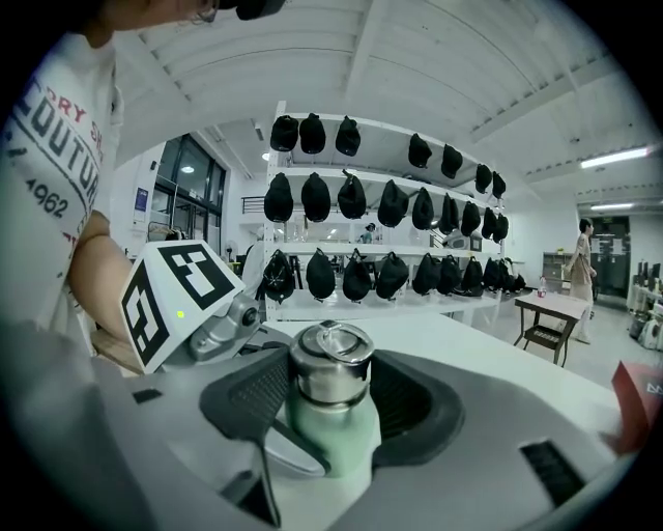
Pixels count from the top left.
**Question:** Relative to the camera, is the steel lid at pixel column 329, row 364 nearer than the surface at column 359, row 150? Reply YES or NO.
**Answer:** YES

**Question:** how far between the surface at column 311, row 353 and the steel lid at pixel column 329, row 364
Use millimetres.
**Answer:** 15 millimetres

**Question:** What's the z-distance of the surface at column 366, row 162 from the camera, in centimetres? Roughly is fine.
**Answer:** 123 centimetres

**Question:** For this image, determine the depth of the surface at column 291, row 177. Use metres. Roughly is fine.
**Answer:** 0.75 metres

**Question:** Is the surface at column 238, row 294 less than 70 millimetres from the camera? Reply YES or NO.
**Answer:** NO

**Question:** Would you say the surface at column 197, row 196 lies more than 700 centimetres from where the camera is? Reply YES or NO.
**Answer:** NO

